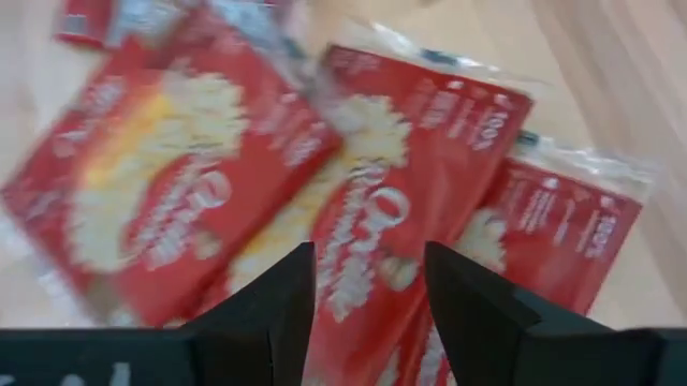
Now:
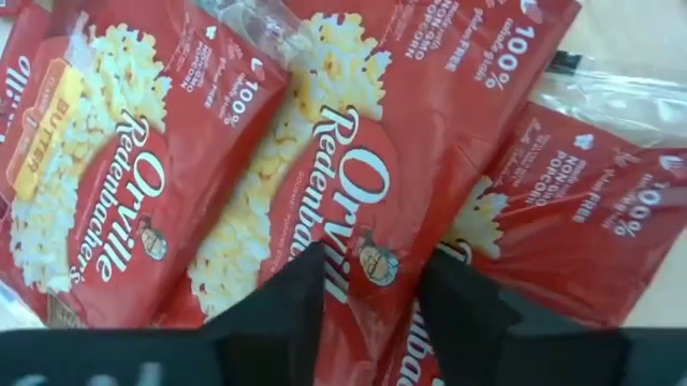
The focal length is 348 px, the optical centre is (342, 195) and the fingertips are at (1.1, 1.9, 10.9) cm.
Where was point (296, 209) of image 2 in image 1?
[329, 232]
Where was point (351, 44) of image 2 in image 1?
[382, 117]
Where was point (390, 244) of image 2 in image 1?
[407, 256]
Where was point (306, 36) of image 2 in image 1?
[350, 110]
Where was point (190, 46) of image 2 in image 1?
[269, 102]
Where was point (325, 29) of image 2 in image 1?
[363, 106]
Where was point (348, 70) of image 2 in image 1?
[378, 134]
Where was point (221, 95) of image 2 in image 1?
[287, 142]
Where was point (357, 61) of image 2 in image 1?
[386, 128]
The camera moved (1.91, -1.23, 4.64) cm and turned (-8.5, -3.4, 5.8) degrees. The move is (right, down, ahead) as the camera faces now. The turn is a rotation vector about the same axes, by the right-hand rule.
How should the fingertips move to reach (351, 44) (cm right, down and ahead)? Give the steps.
Match in image 1: (382, 117)
Lens distortion: small
Without the rotation = (382, 117) rotated by (8.5, 3.4, -5.8) degrees = (394, 55)
Parallax in x = 394 − 351 = 43 px
Pixels from centre = 394 − 342 = 52 px
Depth = (focal length × move right − pixels from centre × move ahead) ÷ parallax = (348 × 1.91 − 52 × 4.64) ÷ 43 = (664.68 − 241.28) ÷ 43 = 423.4 ÷ 43 = 9.8 cm
Right of the camera = (x − centre x) × depth ÷ focal length = (351 − 342) × 9.8 ÷ 348 = 0.3 cm
Down from the camera = (y − centre y) × depth ÷ focal length = (44 − 195) × 9.8 ÷ 348 = -4.3 cm
Offset = (right, down, depth) − fingertips = (0.3, -4.3, 9.8) − (1.1, 1.9, 10.9) = (-0.8, -6.2, -1.1) cm
Between the fingers? no
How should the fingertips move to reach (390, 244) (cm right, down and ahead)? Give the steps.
Match in image 1: (407, 256)
Lens distortion: small
Without the rotation = (407, 256) rotated by (8.5, 3.4, -5.8) degrees = (431, 196)
Parallax in y = 196 − 244 = -48 px
Pixels from centre = 196 − 195 = 1 px
Depth = (focal length × move down − pixels from centre × move ahead) ÷ parallax = (348 × (-1.23) − 1 × 4.64) ÷ (-48) = (-428.04 − 4.64) ÷ (-48) = -432.68 ÷ (-48) = 9.0 cm
Right of the camera = (x − centre x) × depth ÷ focal length = (390 − 342) × 9.0 ÷ 348 = 1.2 cm
Down from the camera = (y − centre y) × depth ÷ focal length = (244 − 195) × 9.0 ÷ 348 = 1.3 cm
Offset = (right, down, depth) − fingertips = (1.2, 1.3, 9.0) − (1.1, 1.9, 10.9) = (0.1, -0.6, -1.9) cm
Between the fingers? maybe
